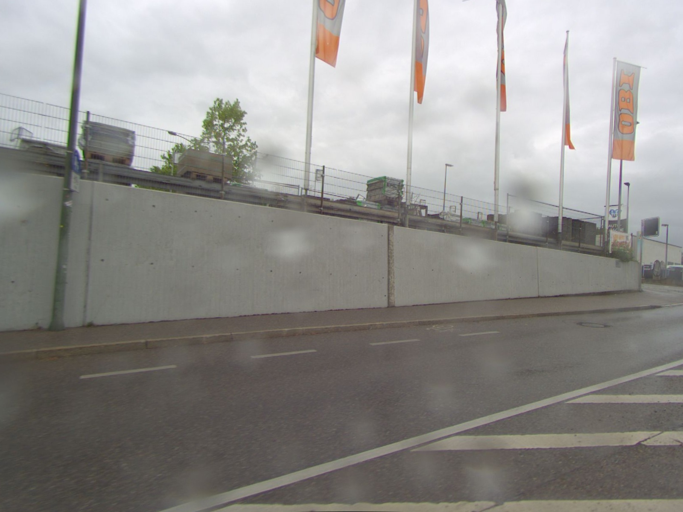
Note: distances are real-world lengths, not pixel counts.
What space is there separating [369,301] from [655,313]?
294 inches

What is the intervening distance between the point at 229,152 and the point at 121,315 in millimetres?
4233

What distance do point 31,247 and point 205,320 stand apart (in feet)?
10.2

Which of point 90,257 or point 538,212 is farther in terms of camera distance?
point 538,212

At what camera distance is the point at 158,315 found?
808 cm

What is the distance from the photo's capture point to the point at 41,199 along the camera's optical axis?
7273 millimetres

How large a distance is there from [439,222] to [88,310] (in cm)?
976

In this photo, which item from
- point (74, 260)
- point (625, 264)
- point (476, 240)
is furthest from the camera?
point (625, 264)

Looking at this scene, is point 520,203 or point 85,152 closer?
point 85,152

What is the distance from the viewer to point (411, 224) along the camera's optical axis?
1285cm

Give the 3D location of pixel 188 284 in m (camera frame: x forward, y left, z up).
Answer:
(8.46, 3.03, -0.55)

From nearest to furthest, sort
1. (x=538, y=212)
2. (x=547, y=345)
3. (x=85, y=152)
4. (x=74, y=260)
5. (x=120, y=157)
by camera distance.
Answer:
(x=547, y=345) < (x=74, y=260) < (x=85, y=152) < (x=120, y=157) < (x=538, y=212)

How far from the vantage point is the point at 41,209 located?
7243 mm

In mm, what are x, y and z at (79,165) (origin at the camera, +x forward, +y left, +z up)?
(7772, 4749, 1577)

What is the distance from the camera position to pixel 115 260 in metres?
7.78

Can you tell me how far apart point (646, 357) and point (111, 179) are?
938cm

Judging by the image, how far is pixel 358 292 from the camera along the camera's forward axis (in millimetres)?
10669

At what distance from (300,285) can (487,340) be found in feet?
23.2

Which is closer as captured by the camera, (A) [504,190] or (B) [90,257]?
(B) [90,257]

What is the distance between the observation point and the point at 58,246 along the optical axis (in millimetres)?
7052

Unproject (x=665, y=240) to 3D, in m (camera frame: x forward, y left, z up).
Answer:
(70.78, -55.71, 2.58)

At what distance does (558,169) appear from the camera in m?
16.8

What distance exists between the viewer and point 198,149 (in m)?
9.55
